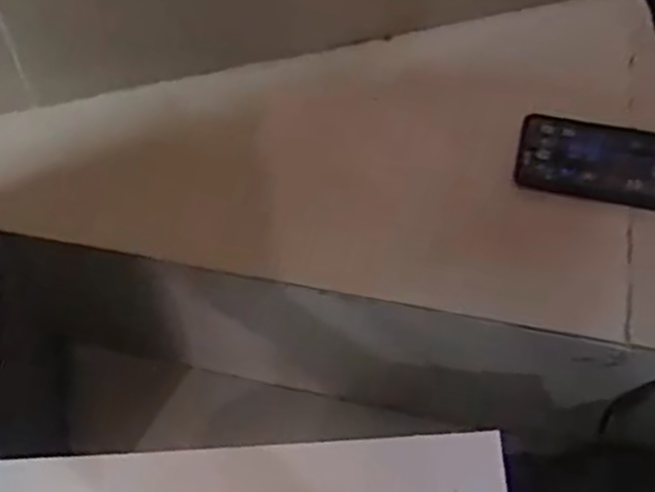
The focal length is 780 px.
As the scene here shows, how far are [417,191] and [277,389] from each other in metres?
0.22

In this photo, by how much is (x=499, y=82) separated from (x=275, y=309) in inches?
11.68

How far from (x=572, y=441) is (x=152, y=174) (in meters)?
0.42

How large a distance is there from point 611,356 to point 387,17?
376 mm

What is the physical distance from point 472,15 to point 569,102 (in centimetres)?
13.8

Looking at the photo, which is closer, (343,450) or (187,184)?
(343,450)

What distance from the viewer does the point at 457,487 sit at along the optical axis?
45.4cm

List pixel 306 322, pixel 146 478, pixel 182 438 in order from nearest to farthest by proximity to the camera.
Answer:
pixel 146 478, pixel 306 322, pixel 182 438

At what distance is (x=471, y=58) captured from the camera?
0.74m

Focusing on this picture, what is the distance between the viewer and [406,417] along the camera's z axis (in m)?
0.69

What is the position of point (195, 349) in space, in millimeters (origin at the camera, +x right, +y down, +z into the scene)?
(-119, 94, 697)

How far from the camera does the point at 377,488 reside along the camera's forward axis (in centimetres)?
44.3

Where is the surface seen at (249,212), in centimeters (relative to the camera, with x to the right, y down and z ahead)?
(-6.6, -2.8, 66.2)

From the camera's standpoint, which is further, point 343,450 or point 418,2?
point 418,2

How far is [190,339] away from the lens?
2.247 feet

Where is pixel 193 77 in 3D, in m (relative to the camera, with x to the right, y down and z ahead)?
(-0.123, -0.154, 0.719)

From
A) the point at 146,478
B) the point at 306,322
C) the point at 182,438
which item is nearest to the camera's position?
the point at 146,478

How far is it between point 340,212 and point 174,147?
0.505 feet

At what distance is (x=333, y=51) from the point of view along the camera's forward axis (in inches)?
29.36

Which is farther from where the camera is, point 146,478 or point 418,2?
point 418,2

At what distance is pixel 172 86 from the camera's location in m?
0.71

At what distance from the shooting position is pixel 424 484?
1.472 ft

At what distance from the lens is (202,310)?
0.65 m
